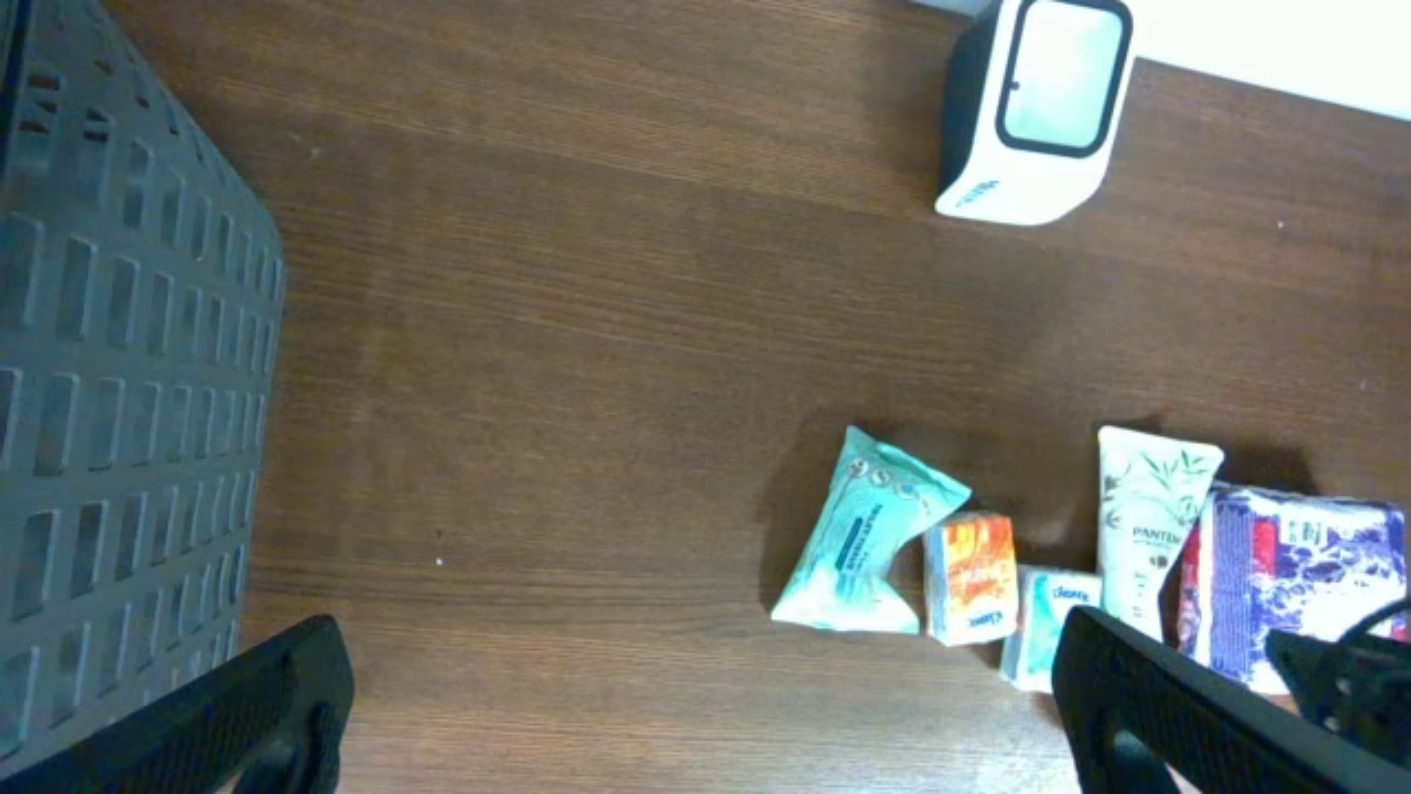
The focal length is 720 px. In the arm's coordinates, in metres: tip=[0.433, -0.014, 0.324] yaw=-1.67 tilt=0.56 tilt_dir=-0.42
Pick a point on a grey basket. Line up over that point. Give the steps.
Grey basket: at (139, 239)
Going straight down, the gripper lands at: (596, 496)
Error right in the picture ≈ -0.150 m
Error up in the picture ≈ 0.091 m
Picture right, in the arm's axes = (cos(yaw), sin(yaw)) = (cos(-1.67), sin(-1.67)) = (-0.099, -0.995)
Picture up, in the arm's axes = (-sin(yaw), cos(yaw)) = (0.995, -0.099)
Move = error right * picture right + error up * picture up = -0.150 * (-0.099, -0.995) + 0.091 * (0.995, -0.099) = (0.105, 0.140) m
Target = tip + move = (0.433, -0.014) + (0.105, 0.140) = (0.538, 0.126) m
Distance to move = sqrt(0.105^2 + 0.140^2) = 0.175 m
Already lined up (within 0.02 m)? 0.175 >= 0.02, so no
